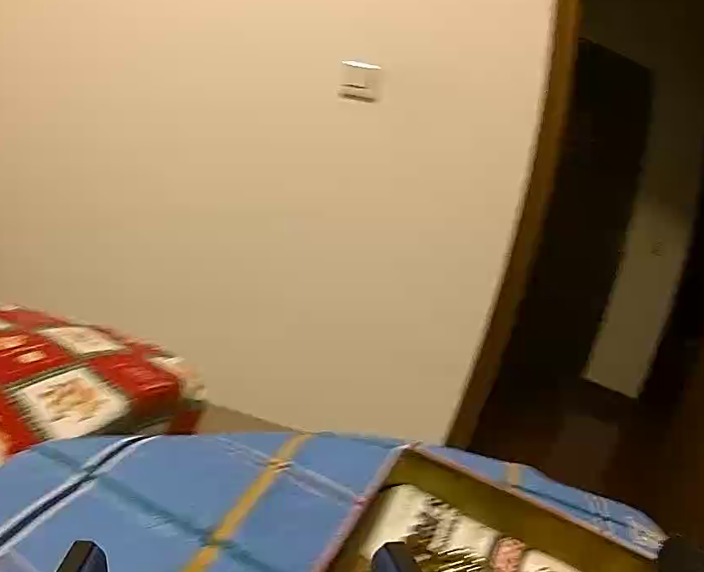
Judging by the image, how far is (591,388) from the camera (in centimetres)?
280.5

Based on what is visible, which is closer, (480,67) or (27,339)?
(27,339)

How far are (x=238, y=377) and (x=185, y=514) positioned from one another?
1155mm

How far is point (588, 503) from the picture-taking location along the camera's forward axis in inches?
13.27

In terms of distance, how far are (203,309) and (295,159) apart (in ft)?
1.518

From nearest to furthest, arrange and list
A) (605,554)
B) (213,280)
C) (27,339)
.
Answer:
(605,554) < (27,339) < (213,280)

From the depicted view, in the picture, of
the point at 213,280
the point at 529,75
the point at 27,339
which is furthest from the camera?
the point at 213,280

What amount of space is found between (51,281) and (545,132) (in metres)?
1.400

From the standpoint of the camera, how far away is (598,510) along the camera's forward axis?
1.080 feet

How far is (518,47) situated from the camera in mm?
1124

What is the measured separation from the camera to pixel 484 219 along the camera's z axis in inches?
47.77

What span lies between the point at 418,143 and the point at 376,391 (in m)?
0.636

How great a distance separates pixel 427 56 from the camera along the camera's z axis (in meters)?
1.154

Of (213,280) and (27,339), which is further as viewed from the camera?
(213,280)

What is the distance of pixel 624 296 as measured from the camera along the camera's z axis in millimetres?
2688

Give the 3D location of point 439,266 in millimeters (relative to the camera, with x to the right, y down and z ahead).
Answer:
(212, -53, 1244)

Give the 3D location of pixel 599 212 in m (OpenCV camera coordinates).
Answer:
(1.378, -0.478, 2.616)

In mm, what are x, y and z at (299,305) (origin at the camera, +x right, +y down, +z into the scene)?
(-131, 50, 1293)

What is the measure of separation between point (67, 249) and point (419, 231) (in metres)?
0.960

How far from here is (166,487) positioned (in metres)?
0.234

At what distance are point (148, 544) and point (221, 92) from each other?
1.203 metres

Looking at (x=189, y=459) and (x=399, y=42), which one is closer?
(x=189, y=459)

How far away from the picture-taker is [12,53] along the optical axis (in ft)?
3.973
